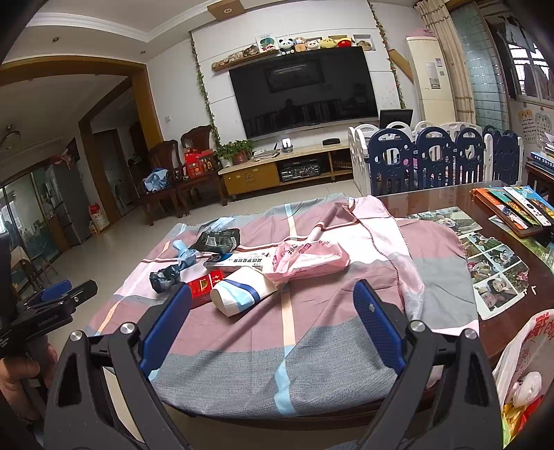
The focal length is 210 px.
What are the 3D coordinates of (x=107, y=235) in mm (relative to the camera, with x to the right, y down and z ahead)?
(-2929, 197, 2904)

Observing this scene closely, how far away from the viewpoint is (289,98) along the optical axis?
2.20m

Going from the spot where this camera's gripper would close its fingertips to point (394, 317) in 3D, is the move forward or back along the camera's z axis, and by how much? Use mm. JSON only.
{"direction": "back", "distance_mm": 56}

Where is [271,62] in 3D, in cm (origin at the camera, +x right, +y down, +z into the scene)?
(-3.6, -192.4, 199.0)

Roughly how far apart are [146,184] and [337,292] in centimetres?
290.3

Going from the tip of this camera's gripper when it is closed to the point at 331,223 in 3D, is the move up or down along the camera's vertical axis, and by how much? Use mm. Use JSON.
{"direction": "up", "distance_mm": 40}

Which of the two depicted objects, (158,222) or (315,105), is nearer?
(315,105)

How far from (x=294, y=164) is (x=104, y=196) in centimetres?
376.6

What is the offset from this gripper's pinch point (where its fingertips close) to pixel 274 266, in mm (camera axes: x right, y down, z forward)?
(-2, 29, 200)

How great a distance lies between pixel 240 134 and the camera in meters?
2.48

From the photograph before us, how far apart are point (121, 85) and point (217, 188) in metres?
2.68

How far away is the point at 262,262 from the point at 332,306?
15.6 cm

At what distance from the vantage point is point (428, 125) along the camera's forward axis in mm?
1712

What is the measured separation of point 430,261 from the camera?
11.33 inches

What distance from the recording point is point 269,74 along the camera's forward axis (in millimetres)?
2074

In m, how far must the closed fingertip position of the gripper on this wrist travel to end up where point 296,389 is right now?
0.12

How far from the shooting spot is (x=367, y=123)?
2193 mm

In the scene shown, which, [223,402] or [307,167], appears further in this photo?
[307,167]

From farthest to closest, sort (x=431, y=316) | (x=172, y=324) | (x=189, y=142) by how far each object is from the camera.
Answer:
(x=189, y=142), (x=431, y=316), (x=172, y=324)

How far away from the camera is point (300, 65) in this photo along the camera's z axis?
1.97m

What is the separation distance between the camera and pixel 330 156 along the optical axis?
6.981ft

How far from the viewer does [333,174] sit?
7.112 ft

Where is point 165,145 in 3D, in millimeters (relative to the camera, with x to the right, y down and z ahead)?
(-1532, -1108, 2577)

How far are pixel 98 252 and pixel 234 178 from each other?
2.31m

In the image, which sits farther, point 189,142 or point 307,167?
point 189,142

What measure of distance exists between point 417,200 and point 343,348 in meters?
0.48

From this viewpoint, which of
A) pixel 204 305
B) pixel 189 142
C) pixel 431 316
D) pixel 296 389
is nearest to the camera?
pixel 296 389
